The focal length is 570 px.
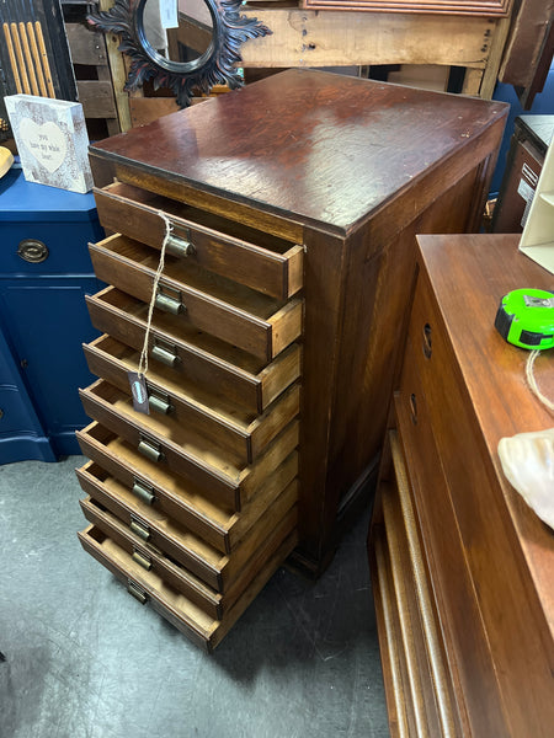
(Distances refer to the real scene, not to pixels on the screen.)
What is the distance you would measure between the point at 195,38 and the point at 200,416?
0.94 meters

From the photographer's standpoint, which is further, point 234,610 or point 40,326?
point 40,326

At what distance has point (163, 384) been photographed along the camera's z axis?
3.41 feet

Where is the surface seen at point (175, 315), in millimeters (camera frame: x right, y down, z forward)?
(-181, -96, 1014)

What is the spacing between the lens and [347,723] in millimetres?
1154

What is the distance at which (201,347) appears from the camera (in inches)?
40.2

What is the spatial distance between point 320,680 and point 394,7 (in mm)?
1534

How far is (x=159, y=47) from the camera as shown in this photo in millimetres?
1315

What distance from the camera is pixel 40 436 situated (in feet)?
5.33

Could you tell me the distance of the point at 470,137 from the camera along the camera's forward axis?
1.04 metres

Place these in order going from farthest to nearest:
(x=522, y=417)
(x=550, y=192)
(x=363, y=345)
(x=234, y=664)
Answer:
(x=234, y=664) → (x=363, y=345) → (x=550, y=192) → (x=522, y=417)

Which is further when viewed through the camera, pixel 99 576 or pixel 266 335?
pixel 99 576

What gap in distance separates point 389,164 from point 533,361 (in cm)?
45

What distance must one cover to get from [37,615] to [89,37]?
136cm

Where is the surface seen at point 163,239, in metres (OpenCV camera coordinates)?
(-0.19, -0.21, 0.94)

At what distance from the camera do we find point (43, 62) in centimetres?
129

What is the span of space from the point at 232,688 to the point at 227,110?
4.00 feet

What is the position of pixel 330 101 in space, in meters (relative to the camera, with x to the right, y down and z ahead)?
(0.11, -0.57, 1.21)

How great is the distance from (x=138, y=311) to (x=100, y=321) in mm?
73

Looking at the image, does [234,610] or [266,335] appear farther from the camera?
[234,610]

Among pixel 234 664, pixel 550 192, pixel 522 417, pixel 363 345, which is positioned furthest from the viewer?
pixel 234 664

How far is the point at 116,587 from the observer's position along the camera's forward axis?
1383 mm

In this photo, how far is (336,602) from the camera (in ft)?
4.43
